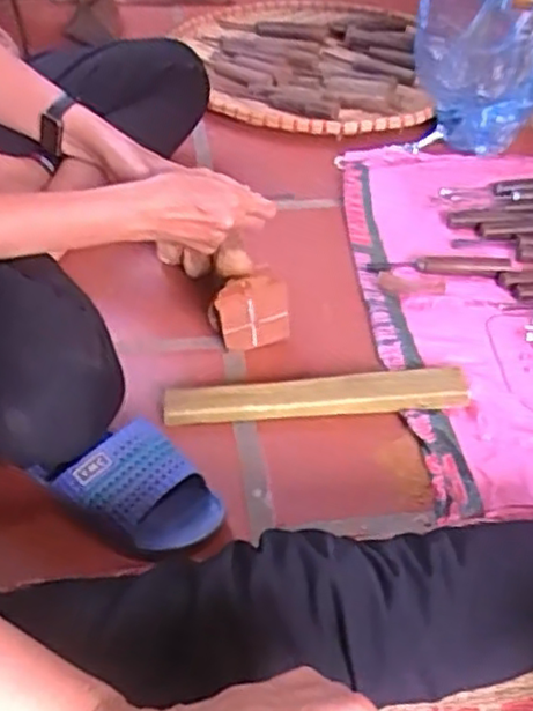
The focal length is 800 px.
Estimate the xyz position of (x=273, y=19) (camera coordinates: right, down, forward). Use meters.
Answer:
(0.014, -0.562, 1.395)

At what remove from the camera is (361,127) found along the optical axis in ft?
3.666

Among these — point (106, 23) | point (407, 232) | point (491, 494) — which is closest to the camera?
point (491, 494)

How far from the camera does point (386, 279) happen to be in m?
0.883

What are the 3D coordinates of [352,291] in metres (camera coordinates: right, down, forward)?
(0.095, -0.069, 0.882)

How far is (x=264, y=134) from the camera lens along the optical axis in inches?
44.33

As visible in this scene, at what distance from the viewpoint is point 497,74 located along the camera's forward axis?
102.7 cm

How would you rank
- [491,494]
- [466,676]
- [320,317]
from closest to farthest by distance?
[466,676], [491,494], [320,317]

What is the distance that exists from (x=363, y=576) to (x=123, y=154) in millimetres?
517

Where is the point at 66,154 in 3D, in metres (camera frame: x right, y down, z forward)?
(-0.208, -0.209, 0.871)

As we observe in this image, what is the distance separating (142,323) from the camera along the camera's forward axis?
85.1 cm

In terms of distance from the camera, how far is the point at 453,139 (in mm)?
1093

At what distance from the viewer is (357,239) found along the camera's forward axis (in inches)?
37.32

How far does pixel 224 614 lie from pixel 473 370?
425 mm

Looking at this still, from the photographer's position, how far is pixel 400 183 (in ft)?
3.406

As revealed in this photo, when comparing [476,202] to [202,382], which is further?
[476,202]

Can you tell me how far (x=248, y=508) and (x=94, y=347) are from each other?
0.190 metres

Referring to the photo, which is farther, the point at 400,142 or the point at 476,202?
the point at 400,142

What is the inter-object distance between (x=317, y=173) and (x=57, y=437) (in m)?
0.647

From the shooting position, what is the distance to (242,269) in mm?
804

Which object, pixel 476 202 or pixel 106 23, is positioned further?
pixel 106 23

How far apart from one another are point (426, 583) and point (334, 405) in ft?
0.880

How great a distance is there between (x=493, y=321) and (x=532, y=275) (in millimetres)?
92
